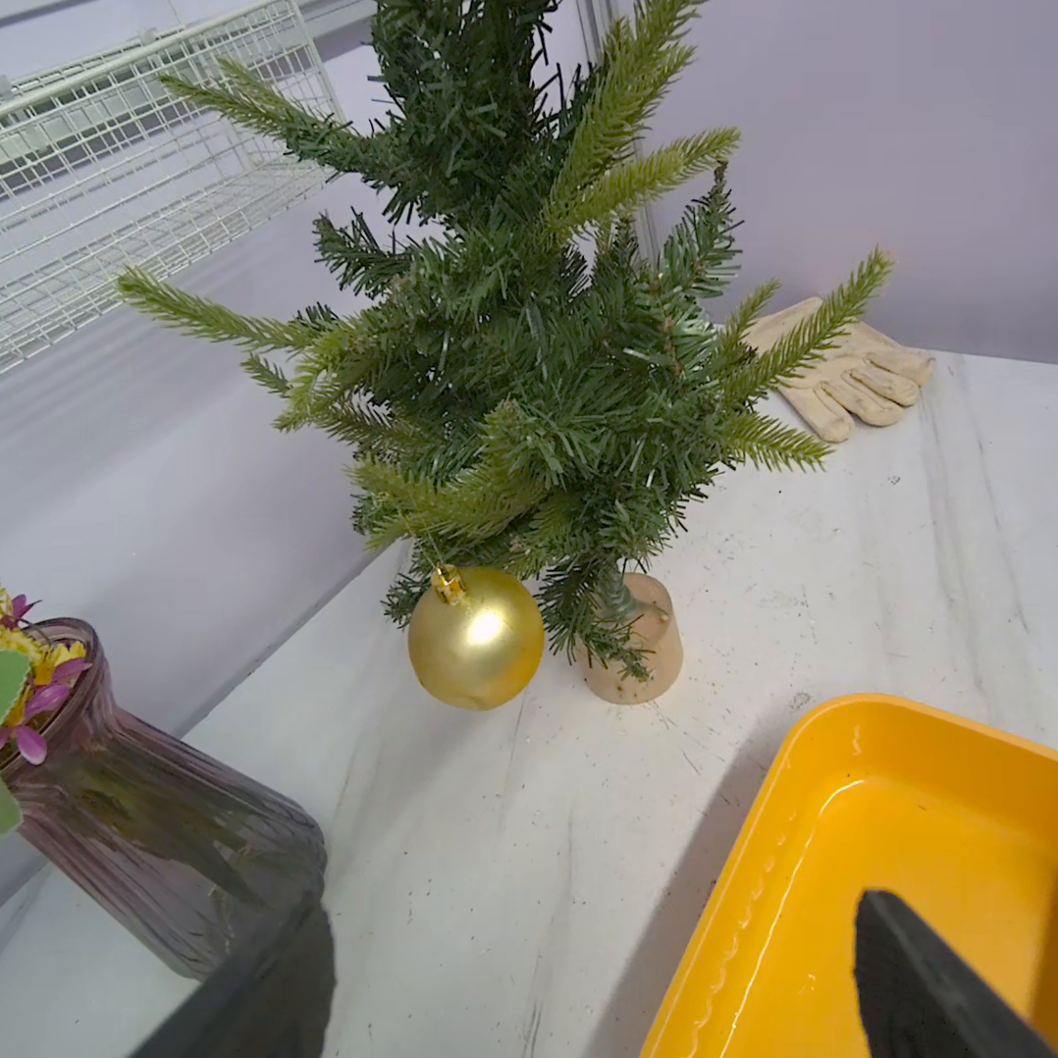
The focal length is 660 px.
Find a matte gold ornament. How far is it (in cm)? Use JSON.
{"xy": [475, 631], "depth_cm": 26.3}
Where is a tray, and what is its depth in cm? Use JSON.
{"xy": [907, 799], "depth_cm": 37.8}
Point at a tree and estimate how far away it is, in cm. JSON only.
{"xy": [508, 435], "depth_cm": 25.6}
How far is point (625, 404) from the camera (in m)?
0.29
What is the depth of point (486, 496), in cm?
27.6
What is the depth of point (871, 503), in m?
0.55
